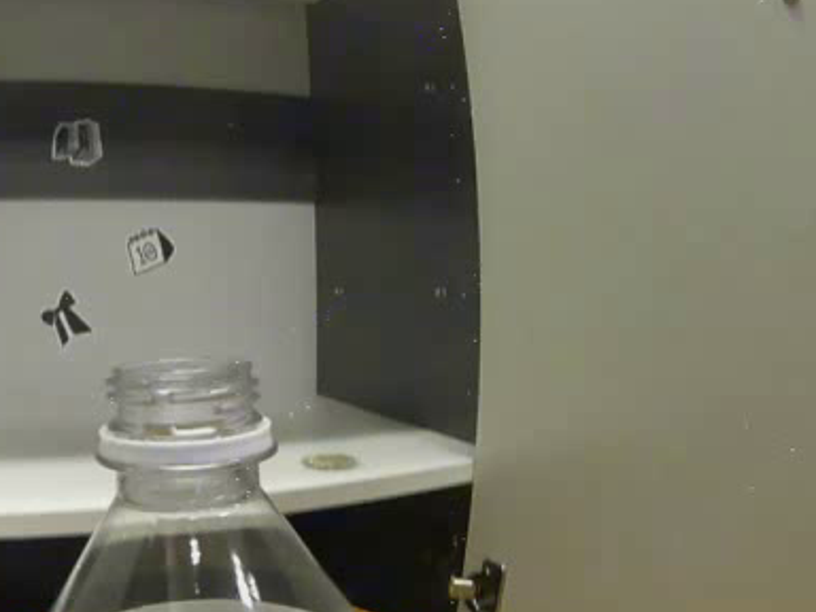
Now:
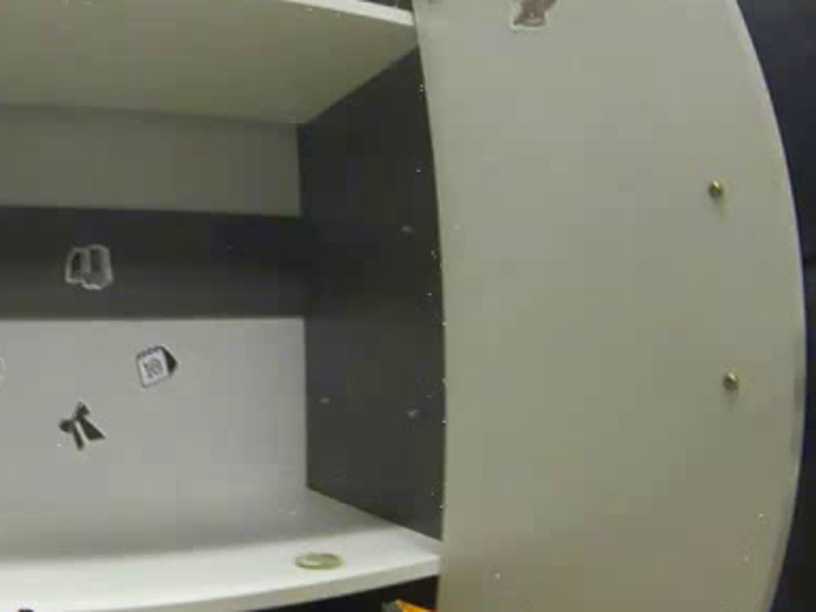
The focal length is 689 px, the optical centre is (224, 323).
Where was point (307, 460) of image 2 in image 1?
[317, 355]
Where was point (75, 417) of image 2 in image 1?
[59, 307]
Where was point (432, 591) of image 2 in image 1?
[464, 506]
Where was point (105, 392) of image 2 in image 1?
[92, 278]
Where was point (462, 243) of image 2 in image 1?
[492, 95]
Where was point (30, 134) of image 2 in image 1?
[16, 10]
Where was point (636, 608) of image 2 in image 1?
[717, 512]
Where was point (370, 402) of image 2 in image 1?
[389, 288]
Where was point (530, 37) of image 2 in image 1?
out of view
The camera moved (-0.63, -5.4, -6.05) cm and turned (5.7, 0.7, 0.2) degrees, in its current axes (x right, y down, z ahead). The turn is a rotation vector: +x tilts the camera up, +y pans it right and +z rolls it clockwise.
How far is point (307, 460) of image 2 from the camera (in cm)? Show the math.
In image 1: (317, 355)
Lens distortion: too large to triangulate
Depth ~ 68.0 cm
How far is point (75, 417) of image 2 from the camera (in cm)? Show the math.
In image 1: (59, 307)
Lens distortion: too large to triangulate
Depth ~ 62.0 cm
